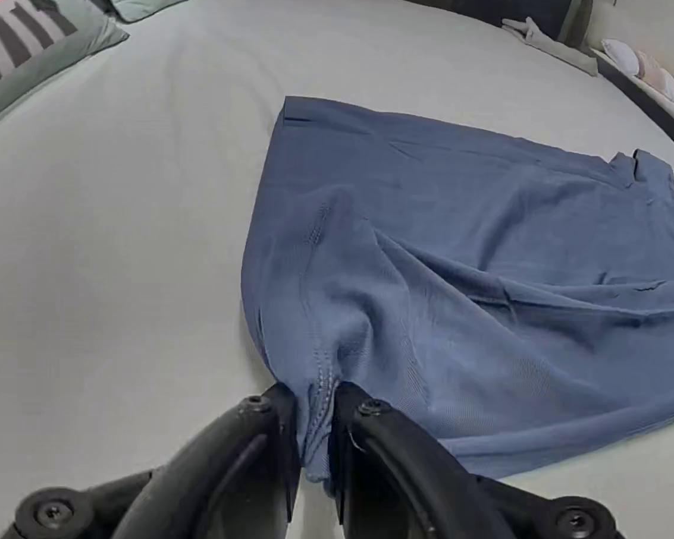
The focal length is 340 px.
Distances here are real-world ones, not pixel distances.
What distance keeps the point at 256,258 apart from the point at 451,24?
3.126ft

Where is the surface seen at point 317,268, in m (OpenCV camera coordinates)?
(-0.011, -0.001, 0.185)

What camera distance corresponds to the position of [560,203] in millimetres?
262

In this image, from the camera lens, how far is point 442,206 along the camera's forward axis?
0.772 ft

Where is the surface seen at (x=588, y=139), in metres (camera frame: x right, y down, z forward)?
(0.382, -0.186, 0.395)

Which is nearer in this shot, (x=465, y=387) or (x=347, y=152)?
(x=465, y=387)

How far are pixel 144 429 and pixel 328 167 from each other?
8.18 inches

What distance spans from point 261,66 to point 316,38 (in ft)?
0.546

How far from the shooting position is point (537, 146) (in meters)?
0.320

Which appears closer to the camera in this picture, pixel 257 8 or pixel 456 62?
pixel 456 62

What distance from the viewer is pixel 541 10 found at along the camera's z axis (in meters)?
1.902

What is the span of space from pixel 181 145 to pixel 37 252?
0.480 feet

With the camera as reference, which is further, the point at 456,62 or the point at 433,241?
the point at 456,62

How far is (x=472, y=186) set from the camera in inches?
10.04

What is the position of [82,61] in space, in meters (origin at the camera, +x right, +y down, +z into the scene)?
(-0.402, -0.322, 0.362)

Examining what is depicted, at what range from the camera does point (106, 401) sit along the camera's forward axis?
5.39 inches

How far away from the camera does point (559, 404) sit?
15.6cm

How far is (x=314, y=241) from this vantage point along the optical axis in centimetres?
19.5

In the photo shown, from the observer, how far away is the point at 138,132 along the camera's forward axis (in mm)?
259

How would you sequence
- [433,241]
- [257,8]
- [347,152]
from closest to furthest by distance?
1. [433,241]
2. [347,152]
3. [257,8]

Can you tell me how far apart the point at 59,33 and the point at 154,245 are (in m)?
0.441

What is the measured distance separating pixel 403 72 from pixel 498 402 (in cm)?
42.3

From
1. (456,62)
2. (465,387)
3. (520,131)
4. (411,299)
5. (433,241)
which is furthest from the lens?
(456,62)
